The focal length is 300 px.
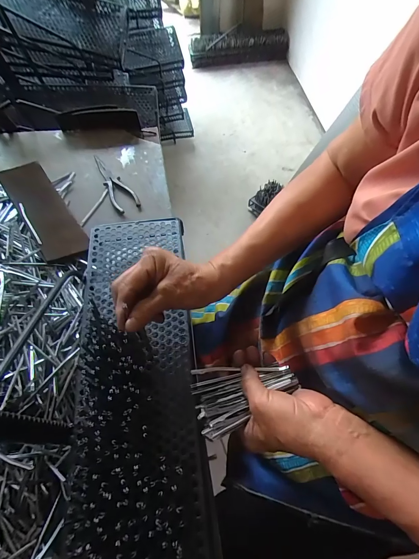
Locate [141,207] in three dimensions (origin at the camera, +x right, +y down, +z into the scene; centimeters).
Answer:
(-13.9, -14.6, 60.0)

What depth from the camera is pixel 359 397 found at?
27.2 centimetres

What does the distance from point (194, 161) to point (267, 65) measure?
0.958 meters

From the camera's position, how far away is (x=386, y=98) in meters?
0.233

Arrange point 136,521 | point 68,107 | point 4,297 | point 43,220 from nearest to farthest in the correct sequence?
point 136,521 < point 4,297 < point 43,220 < point 68,107

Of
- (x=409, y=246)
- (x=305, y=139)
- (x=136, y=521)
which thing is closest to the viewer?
(x=409, y=246)

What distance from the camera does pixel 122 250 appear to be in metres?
0.462

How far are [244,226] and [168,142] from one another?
1.920ft

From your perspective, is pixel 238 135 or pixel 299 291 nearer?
pixel 299 291

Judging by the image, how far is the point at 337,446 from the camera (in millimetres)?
252

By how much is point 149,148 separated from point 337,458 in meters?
0.673

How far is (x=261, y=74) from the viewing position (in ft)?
5.806

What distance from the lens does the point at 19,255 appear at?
52.3 cm

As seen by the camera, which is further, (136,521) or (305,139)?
(305,139)

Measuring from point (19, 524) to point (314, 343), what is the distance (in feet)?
1.249

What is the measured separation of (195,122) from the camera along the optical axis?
1581 millimetres

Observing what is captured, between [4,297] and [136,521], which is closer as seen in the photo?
[136,521]

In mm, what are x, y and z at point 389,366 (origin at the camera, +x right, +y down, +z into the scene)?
(149, 72, 245)

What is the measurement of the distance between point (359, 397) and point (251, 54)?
216.5cm

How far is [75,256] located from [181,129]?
3.698ft

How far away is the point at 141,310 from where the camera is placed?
30.0 cm

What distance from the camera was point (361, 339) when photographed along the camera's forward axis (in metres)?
0.262

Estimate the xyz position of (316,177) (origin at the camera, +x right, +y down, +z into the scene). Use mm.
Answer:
(126, -120, 348)
